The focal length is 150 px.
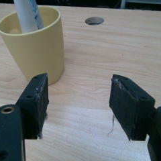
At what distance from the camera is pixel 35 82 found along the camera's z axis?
8.7cm

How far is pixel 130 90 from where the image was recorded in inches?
3.22

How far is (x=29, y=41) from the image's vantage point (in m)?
0.169

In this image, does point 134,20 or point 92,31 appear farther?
point 134,20

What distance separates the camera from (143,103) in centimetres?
7.3

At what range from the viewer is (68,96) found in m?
0.225

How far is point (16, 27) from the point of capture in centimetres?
22.1

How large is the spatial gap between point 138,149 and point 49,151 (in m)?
0.102

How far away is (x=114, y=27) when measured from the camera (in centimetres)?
36.1

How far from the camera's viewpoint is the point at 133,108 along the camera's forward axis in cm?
7.7

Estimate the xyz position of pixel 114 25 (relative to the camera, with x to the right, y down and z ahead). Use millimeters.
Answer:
(83, -137, 368)

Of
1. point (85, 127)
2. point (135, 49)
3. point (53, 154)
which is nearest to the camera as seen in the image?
point (53, 154)

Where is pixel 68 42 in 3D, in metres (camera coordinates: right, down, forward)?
(-0.027, -0.085, 0.327)

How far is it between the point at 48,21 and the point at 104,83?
0.440ft

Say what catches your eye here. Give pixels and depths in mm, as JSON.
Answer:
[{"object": "cup", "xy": [34, 44], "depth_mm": 173}]

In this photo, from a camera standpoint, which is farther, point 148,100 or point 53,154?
point 53,154

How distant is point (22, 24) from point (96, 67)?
0.472 ft

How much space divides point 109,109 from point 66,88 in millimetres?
76
